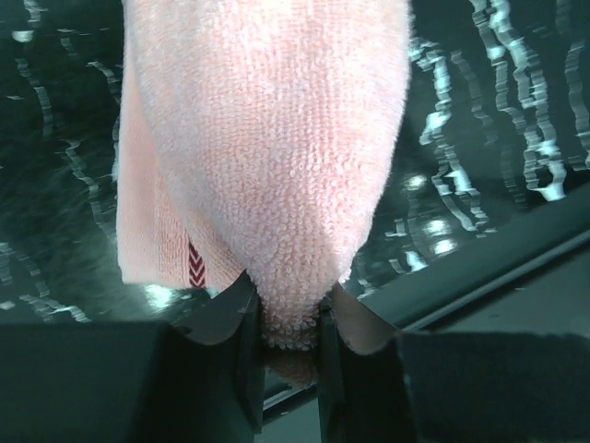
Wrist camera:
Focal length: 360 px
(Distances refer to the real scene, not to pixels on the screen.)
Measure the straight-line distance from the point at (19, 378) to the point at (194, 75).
approximately 105 millimeters

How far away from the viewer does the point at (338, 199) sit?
approximately 102 millimeters

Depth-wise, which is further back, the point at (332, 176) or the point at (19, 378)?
the point at (332, 176)

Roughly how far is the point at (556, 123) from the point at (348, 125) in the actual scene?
approximately 199 millimeters

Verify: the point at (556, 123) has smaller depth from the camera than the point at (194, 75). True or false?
false

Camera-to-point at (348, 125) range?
approximately 105 millimeters

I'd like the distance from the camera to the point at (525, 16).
approximately 217 millimeters

